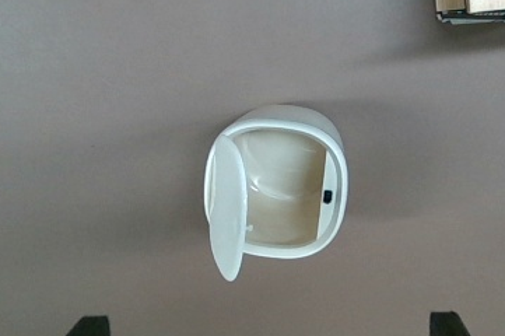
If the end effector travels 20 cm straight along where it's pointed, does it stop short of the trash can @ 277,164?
yes
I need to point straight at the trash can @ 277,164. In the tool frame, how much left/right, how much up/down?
left 2.8 cm; down 4.9 cm
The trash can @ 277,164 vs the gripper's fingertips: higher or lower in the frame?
higher
